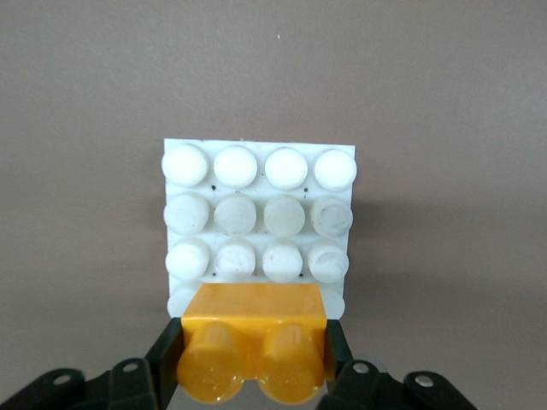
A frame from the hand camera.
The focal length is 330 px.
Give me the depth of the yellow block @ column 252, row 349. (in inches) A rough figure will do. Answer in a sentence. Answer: From where the picture was taken, the yellow block @ column 252, row 349 is about 6in away.
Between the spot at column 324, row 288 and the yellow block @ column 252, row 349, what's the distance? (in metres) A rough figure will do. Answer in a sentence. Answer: The real-world distance between the spot at column 324, row 288 and the yellow block @ column 252, row 349 is approximately 0.10m.
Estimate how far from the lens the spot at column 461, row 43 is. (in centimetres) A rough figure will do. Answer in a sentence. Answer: Measured from the camera, the spot at column 461, row 43 is 22cm away.
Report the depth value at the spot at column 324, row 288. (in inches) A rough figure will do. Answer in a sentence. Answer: Measured from the camera, the spot at column 324, row 288 is 9in away.
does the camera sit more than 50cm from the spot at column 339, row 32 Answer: No
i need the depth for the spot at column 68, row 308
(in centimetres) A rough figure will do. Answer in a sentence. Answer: The depth of the spot at column 68, row 308 is 24cm.
